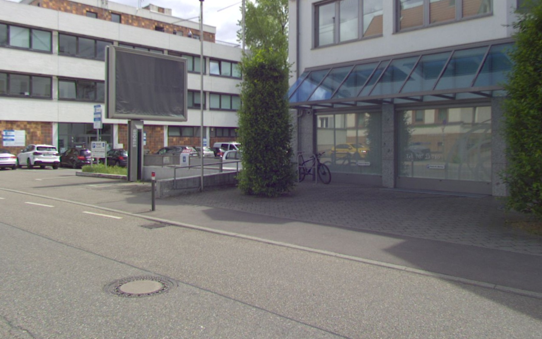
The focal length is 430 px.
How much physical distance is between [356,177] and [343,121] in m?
1.89

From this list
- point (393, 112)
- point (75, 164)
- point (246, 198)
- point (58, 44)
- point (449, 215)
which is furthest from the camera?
point (58, 44)

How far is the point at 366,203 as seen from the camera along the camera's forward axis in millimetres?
10421

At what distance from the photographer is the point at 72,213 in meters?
10.1

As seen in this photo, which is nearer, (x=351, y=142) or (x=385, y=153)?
(x=385, y=153)

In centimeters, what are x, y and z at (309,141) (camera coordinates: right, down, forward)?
(133, -94, 1491)

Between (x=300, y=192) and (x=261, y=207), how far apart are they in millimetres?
2493

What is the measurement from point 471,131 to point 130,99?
12570 millimetres

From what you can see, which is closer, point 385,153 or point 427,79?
point 427,79

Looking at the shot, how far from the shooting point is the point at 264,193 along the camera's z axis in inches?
446

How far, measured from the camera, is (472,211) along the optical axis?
29.6 ft

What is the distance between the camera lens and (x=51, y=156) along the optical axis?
28667 mm

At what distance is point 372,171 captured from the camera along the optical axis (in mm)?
13637

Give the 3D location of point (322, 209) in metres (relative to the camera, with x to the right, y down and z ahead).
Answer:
(1.15, 0.85, 9.74)

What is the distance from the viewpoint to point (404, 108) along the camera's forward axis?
12.6m

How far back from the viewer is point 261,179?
37.1 feet

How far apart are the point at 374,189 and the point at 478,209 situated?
11.6 ft

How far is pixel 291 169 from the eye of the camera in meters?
11.7

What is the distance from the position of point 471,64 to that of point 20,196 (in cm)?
1391

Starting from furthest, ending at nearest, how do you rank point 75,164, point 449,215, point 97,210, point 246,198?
point 75,164
point 246,198
point 97,210
point 449,215

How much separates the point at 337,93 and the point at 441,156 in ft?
12.5

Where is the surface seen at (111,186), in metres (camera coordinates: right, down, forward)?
(-6.06, 0.63, 16.28)

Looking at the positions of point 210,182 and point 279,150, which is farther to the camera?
point 210,182
